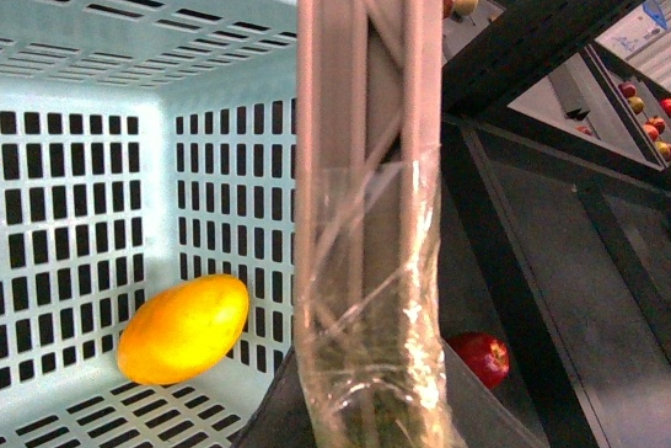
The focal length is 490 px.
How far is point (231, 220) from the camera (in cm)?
33.8
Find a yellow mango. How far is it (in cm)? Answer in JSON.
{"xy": [187, 328], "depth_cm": 32.2}
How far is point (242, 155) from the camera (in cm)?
32.2
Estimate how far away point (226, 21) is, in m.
0.20
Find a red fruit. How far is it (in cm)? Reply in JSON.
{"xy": [495, 364], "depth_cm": 69.2}
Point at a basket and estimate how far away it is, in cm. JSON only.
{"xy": [105, 75], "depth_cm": 29.1}
